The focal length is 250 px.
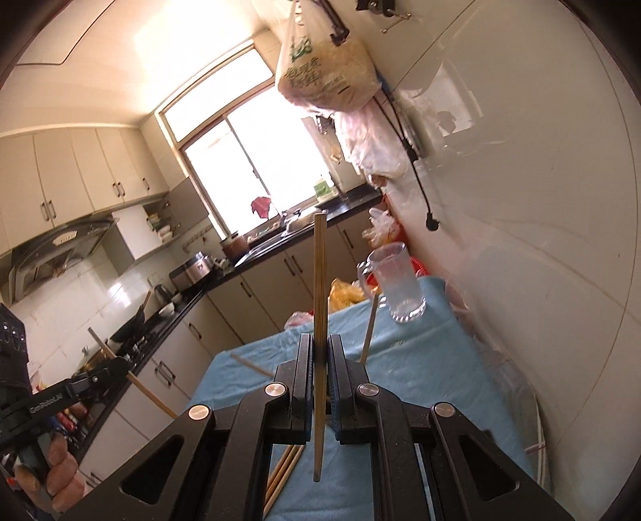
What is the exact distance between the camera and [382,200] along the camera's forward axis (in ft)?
4.518

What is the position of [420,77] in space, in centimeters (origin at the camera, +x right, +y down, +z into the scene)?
(17.4, -32.9, 27.8)

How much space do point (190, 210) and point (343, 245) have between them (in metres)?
1.515

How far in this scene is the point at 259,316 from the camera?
5.914ft

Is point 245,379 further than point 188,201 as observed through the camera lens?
No

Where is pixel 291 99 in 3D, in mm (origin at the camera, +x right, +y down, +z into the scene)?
(-60, -426, 478)

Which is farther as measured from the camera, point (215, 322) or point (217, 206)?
point (217, 206)

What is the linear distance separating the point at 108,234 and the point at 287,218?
57.50 inches

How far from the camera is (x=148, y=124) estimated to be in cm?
169.0

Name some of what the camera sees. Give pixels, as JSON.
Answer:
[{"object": "towel", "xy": [334, 491]}]

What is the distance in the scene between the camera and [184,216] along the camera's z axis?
6.771ft

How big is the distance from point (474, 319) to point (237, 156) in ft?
7.013

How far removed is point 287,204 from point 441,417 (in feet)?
7.018

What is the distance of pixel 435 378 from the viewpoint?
333mm

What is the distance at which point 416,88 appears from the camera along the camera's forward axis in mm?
317

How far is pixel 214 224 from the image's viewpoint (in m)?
2.102

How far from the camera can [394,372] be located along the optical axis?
1.279 ft

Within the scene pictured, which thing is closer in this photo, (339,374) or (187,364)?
(339,374)
